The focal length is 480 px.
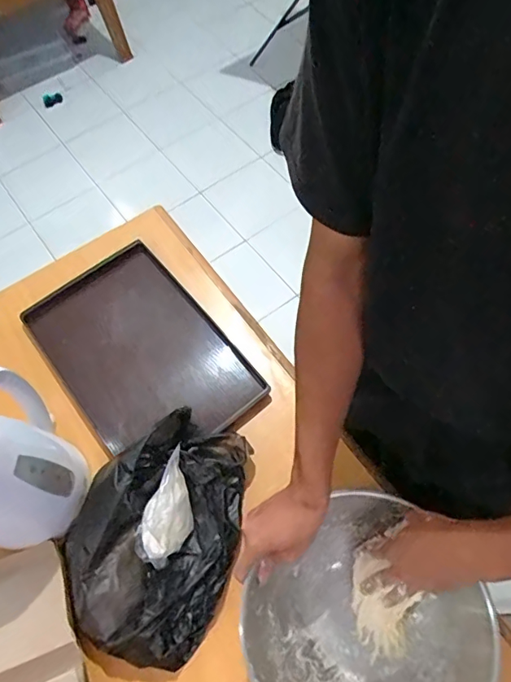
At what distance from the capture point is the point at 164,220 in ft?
2.936

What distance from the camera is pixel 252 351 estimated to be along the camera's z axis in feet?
2.695

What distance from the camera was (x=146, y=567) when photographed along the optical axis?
0.608 meters

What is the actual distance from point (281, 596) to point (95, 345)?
1.485 ft

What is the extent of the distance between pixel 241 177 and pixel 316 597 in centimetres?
155.4

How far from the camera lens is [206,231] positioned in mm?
1806

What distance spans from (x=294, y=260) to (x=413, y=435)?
1.168m

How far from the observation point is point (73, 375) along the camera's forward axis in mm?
734

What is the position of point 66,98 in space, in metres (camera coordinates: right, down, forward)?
(-0.812, -1.039, 2.082)

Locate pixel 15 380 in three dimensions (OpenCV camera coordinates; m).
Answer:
(-0.295, 0.048, 0.594)

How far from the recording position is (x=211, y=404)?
714 millimetres

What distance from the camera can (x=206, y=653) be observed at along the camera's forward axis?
22.75 inches

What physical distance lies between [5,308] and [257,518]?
0.557 metres

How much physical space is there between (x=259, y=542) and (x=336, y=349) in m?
0.230

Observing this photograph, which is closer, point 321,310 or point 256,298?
point 321,310

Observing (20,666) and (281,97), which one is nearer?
(20,666)

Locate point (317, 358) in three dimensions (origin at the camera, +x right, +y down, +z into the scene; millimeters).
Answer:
(62, 17, 479)

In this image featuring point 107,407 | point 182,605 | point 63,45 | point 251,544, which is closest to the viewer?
point 251,544

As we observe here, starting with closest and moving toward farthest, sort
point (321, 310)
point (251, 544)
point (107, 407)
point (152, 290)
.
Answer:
point (321, 310) < point (251, 544) < point (107, 407) < point (152, 290)

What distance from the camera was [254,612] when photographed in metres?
0.538

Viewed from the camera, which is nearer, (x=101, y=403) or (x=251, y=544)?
(x=251, y=544)

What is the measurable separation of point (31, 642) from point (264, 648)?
268 millimetres

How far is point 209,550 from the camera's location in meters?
0.624
